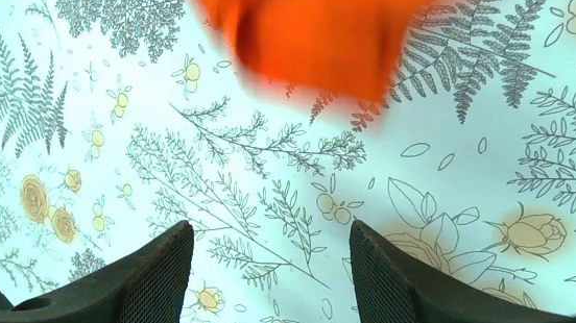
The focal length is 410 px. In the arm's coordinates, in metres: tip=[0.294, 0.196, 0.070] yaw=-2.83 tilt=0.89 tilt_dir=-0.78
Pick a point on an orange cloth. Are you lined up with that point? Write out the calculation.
Orange cloth: at (313, 0)
Where the gripper would land if it went straight down: (331, 204)
Gap right in the picture: about -0.008 m
Gap up in the picture: about 0.096 m
Picture right, in the arm's axes = (cos(yaw), sin(yaw)) = (cos(-2.83), sin(-2.83)) = (-0.952, -0.307)
Picture up, in the arm's axes = (-sin(yaw), cos(yaw)) = (0.307, -0.952)
Move = gap right * picture right + gap up * picture up = -0.008 * (-0.952, -0.307) + 0.096 * (0.307, -0.952) = (0.037, -0.089) m
New position = tip + move = (0.294, 0.196) + (0.037, -0.089) = (0.331, 0.107) m
Length of the move = sqrt(0.037^2 + (-0.089)^2) = 0.096 m
Lined up (within 0.02 m)? 0.096 >= 0.02, so no
